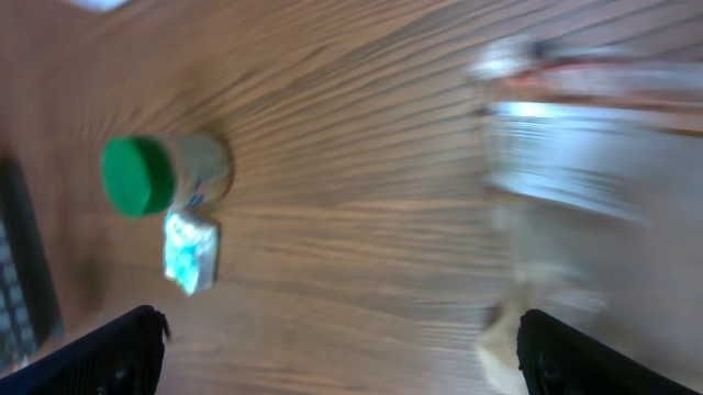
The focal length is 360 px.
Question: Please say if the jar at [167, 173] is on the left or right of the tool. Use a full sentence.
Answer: To bring the tool in line with the jar at [167, 173], nudge it left.

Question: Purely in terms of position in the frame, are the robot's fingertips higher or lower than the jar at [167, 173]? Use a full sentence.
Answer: The robot's fingertips are lower in the frame.

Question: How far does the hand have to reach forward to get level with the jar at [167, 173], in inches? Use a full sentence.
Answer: The approach-axis offset between the TCP and the jar at [167, 173] is 7.5 inches.

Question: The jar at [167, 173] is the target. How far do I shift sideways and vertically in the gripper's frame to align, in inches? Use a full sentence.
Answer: Aligning the claw with the jar at [167, 173] in gripper coordinates takes 5.7 inches left and 1.2 inches down.

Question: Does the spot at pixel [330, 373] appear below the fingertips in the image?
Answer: Yes.

